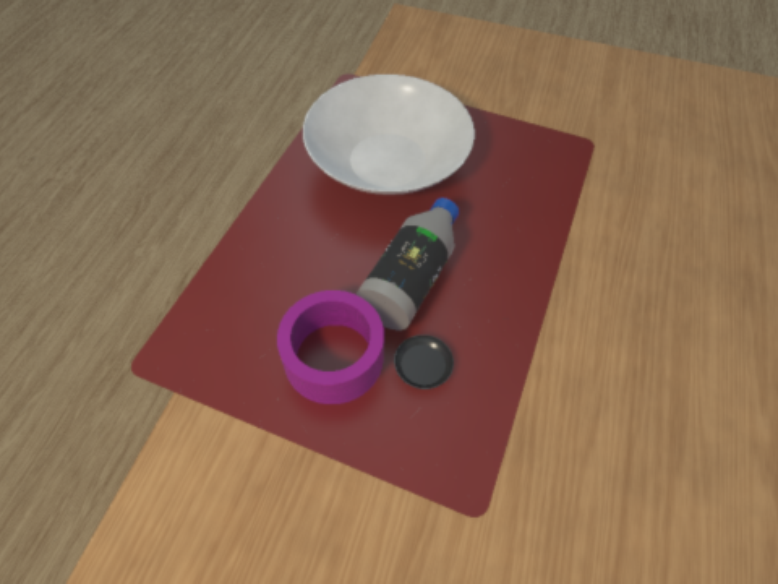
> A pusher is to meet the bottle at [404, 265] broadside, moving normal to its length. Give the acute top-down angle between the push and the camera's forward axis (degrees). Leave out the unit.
62
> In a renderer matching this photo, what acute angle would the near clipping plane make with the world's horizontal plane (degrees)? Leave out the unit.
33
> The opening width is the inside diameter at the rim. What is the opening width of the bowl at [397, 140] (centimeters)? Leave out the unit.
20.3
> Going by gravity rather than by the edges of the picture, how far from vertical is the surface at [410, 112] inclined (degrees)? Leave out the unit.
50
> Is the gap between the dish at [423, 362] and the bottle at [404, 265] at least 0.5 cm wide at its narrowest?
Yes
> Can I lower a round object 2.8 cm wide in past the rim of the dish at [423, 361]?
Yes
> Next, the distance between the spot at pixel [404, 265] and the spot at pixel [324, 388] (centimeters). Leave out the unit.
14.4
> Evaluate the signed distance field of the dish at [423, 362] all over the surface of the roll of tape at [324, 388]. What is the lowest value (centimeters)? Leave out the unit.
1.1
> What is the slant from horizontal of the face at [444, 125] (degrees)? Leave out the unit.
42
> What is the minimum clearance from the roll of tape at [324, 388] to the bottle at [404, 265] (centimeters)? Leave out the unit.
0.6
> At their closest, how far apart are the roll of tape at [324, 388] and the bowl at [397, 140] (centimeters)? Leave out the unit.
13.2
